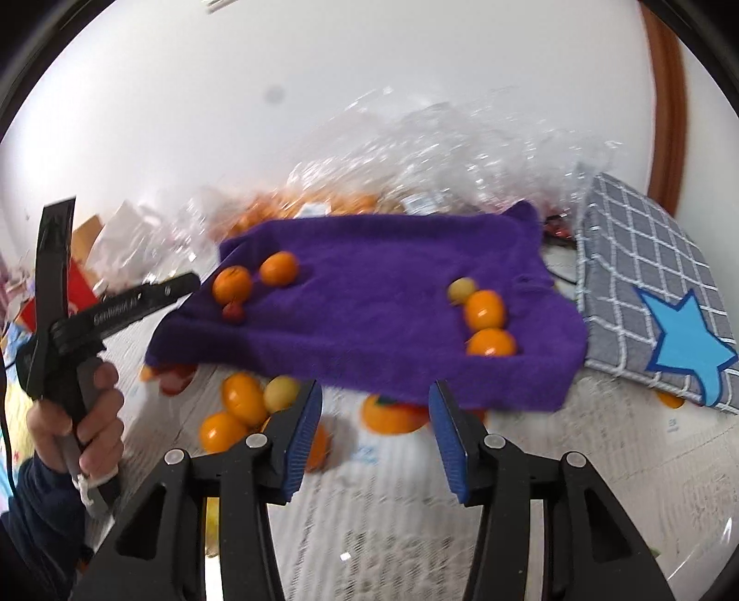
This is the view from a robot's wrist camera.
how far is pixel x=361, y=227 from pixel x=234, y=401 in real life
Roughly is fine. 0.25 metres
For this image, determine the depth of pixel x=589, y=297. Roughly is fine. 0.21 metres
Estimate the camera's range to pixel x=455, y=163. Roughly is fine. 0.34 metres
I'd like the distance from the camera to pixel x=361, y=227. Roughly is fine. 0.34 metres
